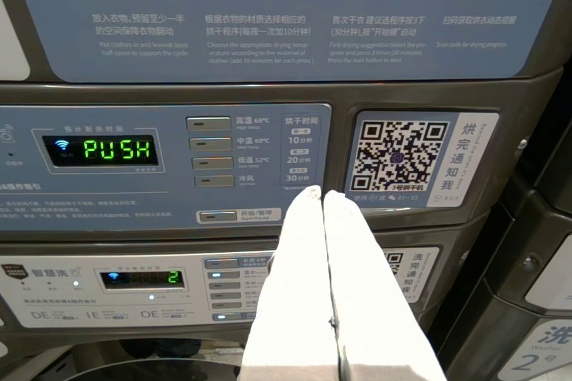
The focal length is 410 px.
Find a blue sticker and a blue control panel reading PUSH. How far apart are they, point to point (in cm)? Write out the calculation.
Blue sticker: at (162, 41), depth ≈ 22.3 cm
Blue control panel reading PUSH: at (153, 167), depth ≈ 27.9 cm
Difference across the image ≈ 6.4 cm
Depth difference = 27.9 - 22.3 = 5.6 cm
Distance = √(difference across the image² + depth difference²) = √(6.4² + 5.6²) = 8.5 cm
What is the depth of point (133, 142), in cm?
26.5
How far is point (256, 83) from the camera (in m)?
0.244
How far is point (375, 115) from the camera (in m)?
0.274
